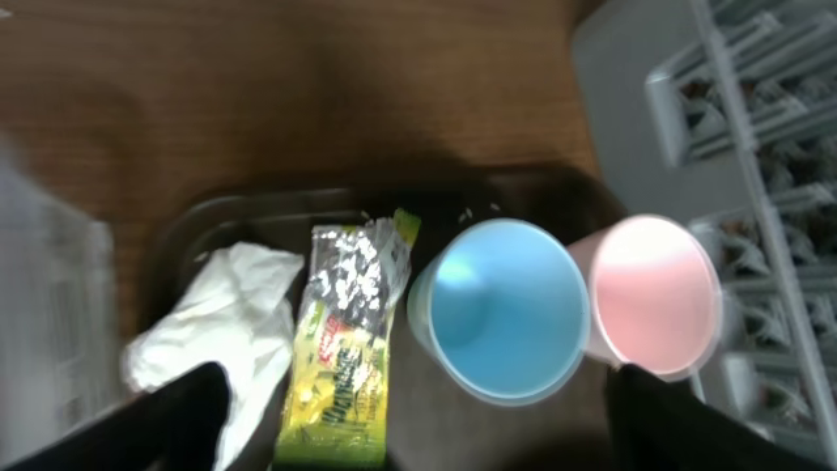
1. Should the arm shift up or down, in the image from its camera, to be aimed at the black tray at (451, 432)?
down
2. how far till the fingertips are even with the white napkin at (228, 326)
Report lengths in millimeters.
93
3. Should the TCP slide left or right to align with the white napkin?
left
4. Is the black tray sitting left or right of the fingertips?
right
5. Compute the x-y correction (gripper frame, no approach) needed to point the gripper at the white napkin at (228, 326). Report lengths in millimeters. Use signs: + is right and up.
[-93, -57]
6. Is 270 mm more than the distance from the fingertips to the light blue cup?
yes
